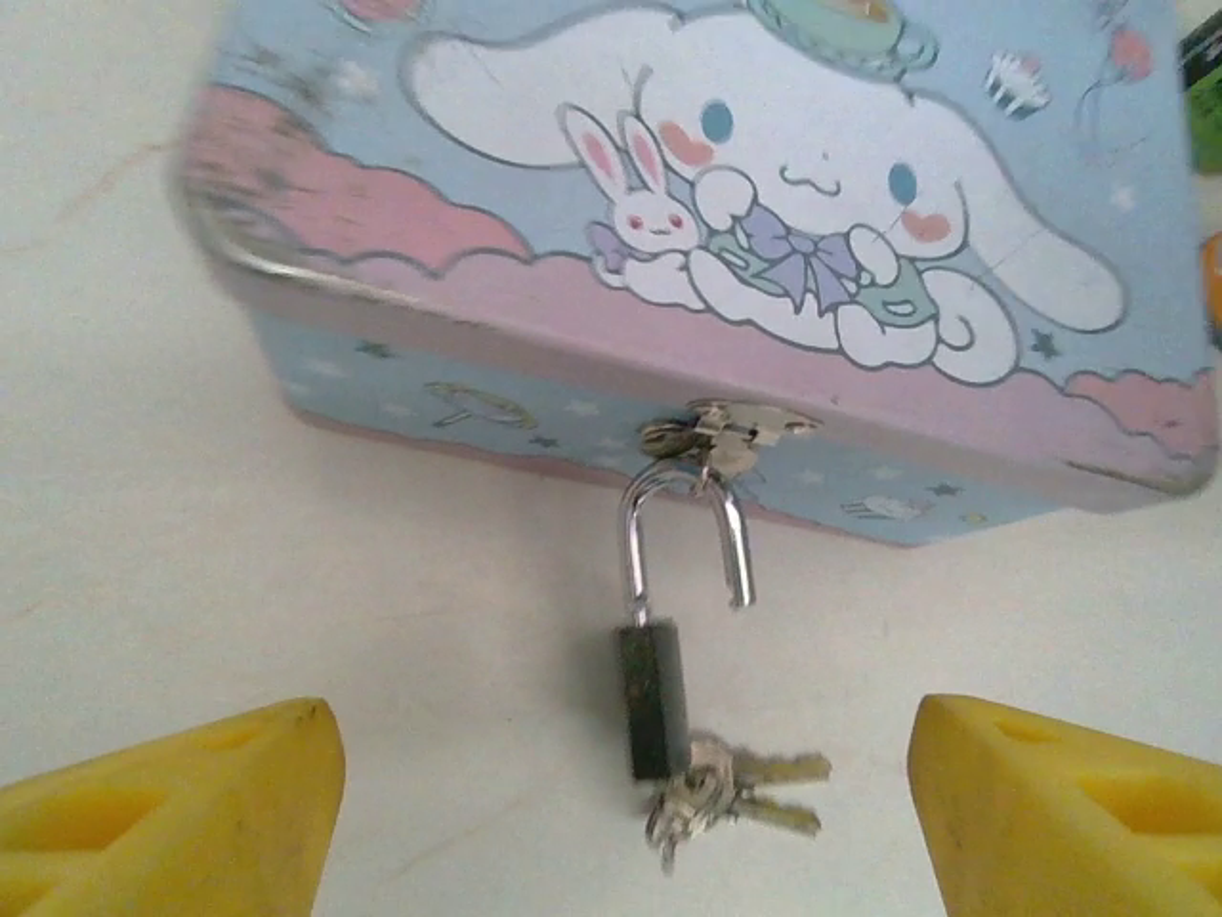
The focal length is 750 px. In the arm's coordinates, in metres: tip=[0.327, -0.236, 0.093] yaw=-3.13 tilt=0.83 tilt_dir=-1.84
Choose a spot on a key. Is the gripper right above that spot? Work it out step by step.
Key: at (778, 770)
Spot straight below the gripper: (528, 721)
Error right in the picture: about 0.058 m
Error up in the picture: about -0.012 m
Picture right, in the arm's axes = (cos(yaw), sin(yaw)) = (cos(-3.13), sin(-3.13)) = (-1.000, -0.012)
Picture up, in the arm's axes = (-sin(yaw), cos(yaw)) = (0.012, -1.000)
Move = error right * picture right + error up * picture up = 0.058 * (-1.000, -0.012) + (-0.012) * (0.012, -1.000) = (-0.058, 0.011) m
New position = tip + move = (0.327, -0.236) + (-0.058, 0.011) = (0.269, -0.225) m
Distance to move = sqrt((-0.058)^2 + 0.011^2) = 0.059 m
Lined up (within 0.02 m)? 0.059 >= 0.02, so no
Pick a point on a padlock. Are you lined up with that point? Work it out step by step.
Padlock: at (650, 698)
Spot straight below the gripper: (528, 721)
Error right in the picture: about 0.018 m
Error up in the picture: about 0.004 m
Picture right, in the arm's axes = (cos(yaw), sin(yaw)) = (cos(-3.13), sin(-3.13)) = (-1.000, -0.012)
Picture up, in the arm's axes = (-sin(yaw), cos(yaw)) = (0.012, -1.000)
Move = error right * picture right + error up * picture up = 0.018 * (-1.000, -0.012) + 0.004 * (0.012, -1.000) = (-0.018, -0.004) m
New position = tip + move = (0.327, -0.236) + (-0.018, -0.004) = (0.309, -0.240) m
Distance to move = sqrt((-0.018)^2 + (-0.004)^2) = 0.018 m
Lined up (within 0.02 m)? 0.018 < 0.02, so yes
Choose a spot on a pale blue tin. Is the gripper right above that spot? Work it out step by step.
Pale blue tin: at (764, 230)
Spot straight below the gripper: (528, 721)
Error right in the picture: about 0.023 m
Error up in the picture: about 0.074 m
Picture right, in the arm's axes = (cos(yaw), sin(yaw)) = (cos(-3.13), sin(-3.13)) = (-1.000, -0.012)
Picture up, in the arm's axes = (-sin(yaw), cos(yaw)) = (0.012, -1.000)
Move = error right * picture right + error up * picture up = 0.023 * (-1.000, -0.012) + 0.074 * (0.012, -1.000) = (-0.022, -0.074) m
New position = tip + move = (0.327, -0.236) + (-0.022, -0.074) = (0.305, -0.310) m
Distance to move = sqrt((-0.022)^2 + (-0.074)^2) = 0.077 m
Lined up (within 0.02 m)? 0.077 >= 0.02, so no
